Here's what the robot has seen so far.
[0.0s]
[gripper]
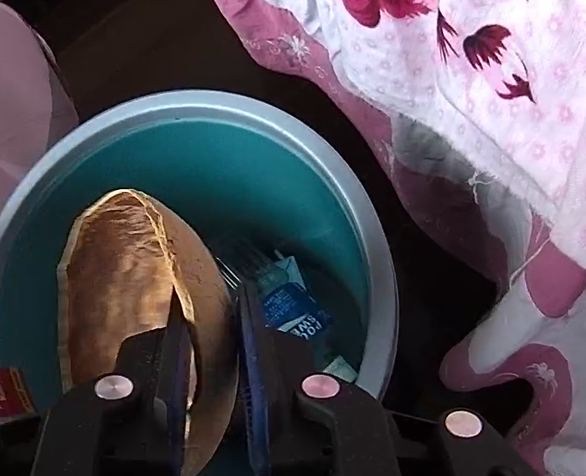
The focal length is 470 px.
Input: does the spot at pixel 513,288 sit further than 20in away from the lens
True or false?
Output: False
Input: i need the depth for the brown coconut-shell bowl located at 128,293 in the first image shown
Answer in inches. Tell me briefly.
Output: 5.8in, roughly.
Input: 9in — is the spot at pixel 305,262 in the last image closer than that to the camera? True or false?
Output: False
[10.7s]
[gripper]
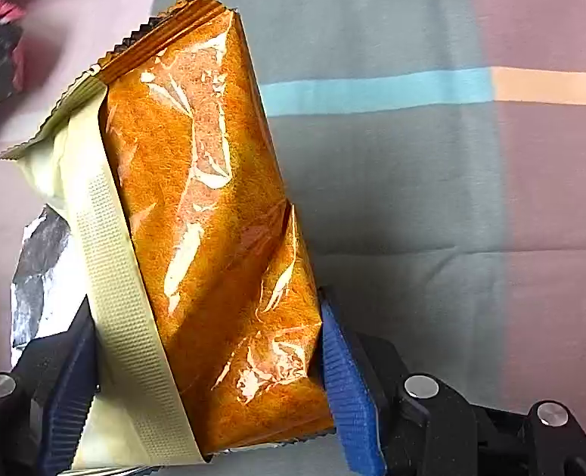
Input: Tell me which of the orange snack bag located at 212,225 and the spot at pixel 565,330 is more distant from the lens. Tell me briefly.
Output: It would be the spot at pixel 565,330.
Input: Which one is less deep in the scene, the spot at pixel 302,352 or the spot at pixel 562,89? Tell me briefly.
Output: Closer: the spot at pixel 302,352
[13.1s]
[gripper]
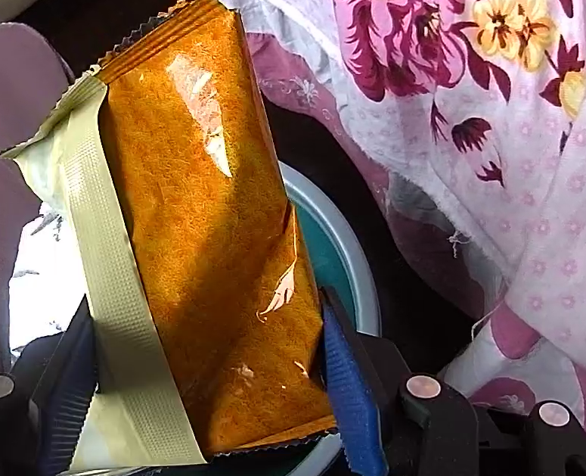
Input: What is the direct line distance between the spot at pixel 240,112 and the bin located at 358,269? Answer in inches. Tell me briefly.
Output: Roughly 5.8in in a straight line.
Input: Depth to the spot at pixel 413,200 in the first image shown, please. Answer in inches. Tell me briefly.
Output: 15.4in, roughly.
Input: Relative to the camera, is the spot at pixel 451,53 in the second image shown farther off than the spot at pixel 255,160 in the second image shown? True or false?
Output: True
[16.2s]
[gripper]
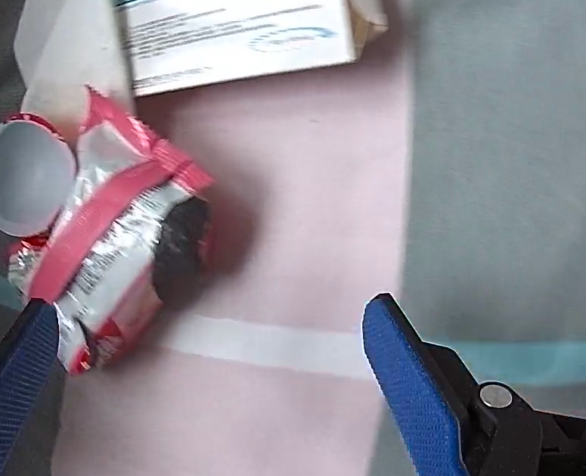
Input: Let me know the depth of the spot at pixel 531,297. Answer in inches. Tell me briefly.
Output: Estimated at 5.9in.
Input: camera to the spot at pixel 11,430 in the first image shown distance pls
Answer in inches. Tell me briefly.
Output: 2.6in.
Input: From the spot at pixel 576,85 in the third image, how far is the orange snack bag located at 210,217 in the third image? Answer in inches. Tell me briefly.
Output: I get 5.3in.
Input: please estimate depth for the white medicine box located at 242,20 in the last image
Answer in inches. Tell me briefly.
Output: 6.2in.
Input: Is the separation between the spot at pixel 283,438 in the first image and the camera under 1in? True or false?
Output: False
